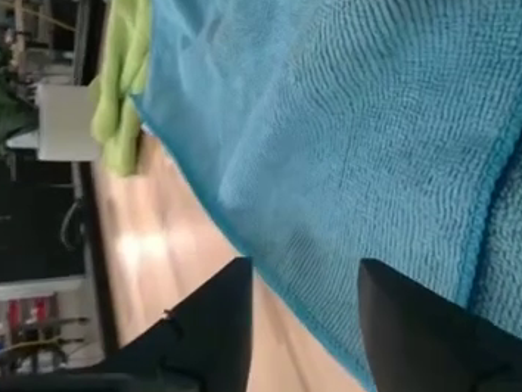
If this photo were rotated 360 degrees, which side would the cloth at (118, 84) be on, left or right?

left

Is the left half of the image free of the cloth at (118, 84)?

no

